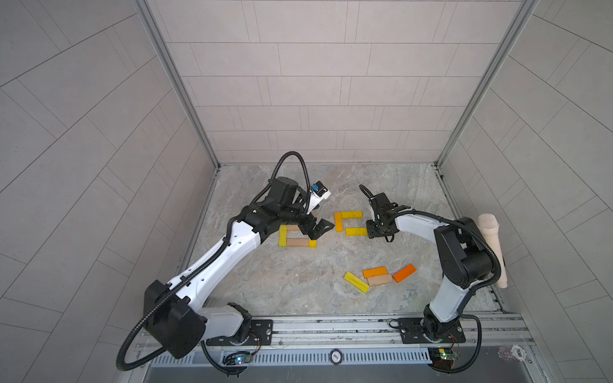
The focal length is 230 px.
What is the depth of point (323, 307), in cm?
79.8
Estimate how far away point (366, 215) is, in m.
1.034
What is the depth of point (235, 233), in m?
0.498
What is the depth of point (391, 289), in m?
0.837
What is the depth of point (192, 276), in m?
0.423
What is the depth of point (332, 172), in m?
1.201
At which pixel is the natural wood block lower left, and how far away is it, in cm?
(291, 242), 94.3 cm
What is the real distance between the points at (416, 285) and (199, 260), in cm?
73.6
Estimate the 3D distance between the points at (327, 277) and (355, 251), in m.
0.151
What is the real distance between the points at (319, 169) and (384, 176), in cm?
33.2
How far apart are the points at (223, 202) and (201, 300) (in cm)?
69.5
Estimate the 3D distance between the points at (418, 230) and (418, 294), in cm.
34.2
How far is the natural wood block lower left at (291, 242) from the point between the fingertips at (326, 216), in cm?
27.7
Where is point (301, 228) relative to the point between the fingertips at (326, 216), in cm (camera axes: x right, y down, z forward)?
-7.4, 2.5, -7.0
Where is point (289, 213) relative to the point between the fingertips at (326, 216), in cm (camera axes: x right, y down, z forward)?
-10.1, -2.6, -11.6
